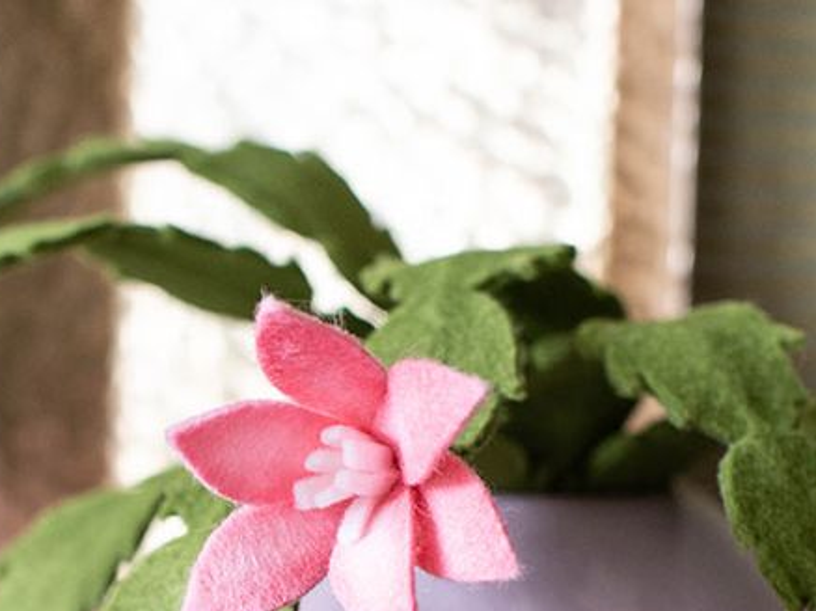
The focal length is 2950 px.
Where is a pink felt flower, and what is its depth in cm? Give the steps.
Position in the image: (338, 485)
Edges: (211, 488), (472, 470)
Apparent span = sqrt((472 - 211)^2 + (488 - 470)^2) = 262 px
True span: about 4.4 cm
Depth = focal length * true span / apparent span = 2950 * 4.4 / 262 = 49.5 cm
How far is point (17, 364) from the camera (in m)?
0.765
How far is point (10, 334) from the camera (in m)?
0.766
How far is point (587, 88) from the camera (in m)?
0.717
